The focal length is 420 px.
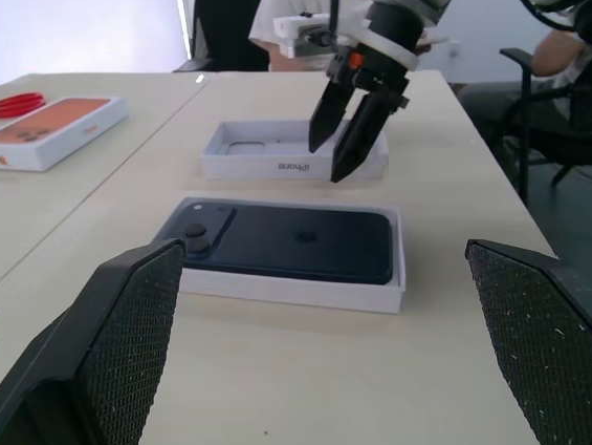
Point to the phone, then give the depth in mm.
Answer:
(288, 240), 287 mm

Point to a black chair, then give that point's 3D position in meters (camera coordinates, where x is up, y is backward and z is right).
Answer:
(571, 101), at (0.295, -0.999, 0.670)

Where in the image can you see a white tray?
(268, 151)

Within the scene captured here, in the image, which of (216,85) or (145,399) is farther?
(216,85)

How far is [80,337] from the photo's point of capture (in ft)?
0.198

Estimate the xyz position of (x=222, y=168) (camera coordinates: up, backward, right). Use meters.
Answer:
(0.053, -0.400, -0.071)

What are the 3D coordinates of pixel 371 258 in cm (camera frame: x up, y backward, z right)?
(-2.3, -26.6, 4.8)

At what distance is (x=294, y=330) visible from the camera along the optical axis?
24.6cm

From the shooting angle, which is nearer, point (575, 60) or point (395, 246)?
point (395, 246)

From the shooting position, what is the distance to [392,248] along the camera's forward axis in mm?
277

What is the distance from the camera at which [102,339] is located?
0.061 meters

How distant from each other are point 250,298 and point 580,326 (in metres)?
0.218

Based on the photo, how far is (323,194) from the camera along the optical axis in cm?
37.0

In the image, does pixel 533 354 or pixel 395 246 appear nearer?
pixel 533 354

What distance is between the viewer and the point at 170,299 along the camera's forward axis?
95mm

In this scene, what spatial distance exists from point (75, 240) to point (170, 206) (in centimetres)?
8.2

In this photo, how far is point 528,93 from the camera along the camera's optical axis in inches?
41.23

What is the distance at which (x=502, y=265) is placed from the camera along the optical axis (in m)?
0.088

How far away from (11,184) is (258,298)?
1.091ft

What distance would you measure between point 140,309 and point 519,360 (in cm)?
7.4
